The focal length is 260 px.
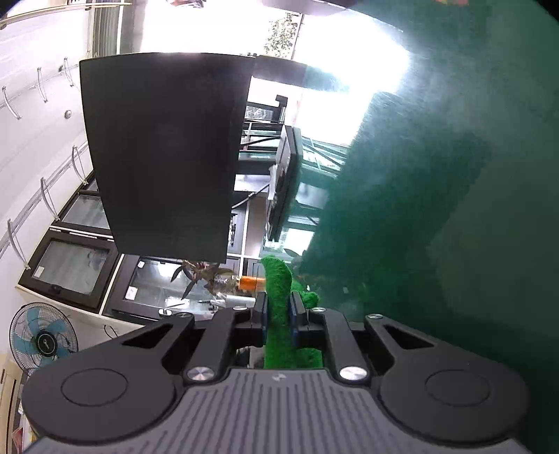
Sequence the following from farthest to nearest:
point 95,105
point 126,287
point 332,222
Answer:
1. point 126,287
2. point 95,105
3. point 332,222

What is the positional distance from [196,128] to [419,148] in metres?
0.40

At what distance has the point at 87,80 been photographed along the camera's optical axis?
0.30 m

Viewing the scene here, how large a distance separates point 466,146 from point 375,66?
13.4 centimetres

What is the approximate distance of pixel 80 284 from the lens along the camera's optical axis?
137.2 centimetres

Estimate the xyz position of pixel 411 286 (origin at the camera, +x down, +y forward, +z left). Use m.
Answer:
(0.025, 0.125, -0.069)

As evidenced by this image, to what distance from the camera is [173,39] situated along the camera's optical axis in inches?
101.73

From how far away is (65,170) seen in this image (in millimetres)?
1888

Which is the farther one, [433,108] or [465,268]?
[433,108]

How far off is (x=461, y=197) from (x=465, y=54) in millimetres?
75

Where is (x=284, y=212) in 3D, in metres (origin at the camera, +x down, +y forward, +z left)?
(-0.049, 0.494, -0.005)

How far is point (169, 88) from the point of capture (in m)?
0.35

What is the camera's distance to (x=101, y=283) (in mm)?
1363

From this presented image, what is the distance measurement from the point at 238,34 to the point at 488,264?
12.592ft

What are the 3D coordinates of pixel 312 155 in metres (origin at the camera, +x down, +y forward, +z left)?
(-0.116, 0.347, -0.042)

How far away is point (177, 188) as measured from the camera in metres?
0.51

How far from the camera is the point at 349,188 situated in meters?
0.22

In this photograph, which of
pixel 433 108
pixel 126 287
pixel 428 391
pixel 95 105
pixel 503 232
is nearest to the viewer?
pixel 428 391

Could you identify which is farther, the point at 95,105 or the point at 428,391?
the point at 95,105

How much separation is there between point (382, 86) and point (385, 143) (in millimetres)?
51

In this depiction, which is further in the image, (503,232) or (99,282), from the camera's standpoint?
(99,282)

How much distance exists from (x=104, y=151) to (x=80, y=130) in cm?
267.9

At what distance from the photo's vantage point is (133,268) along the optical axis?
146.2cm
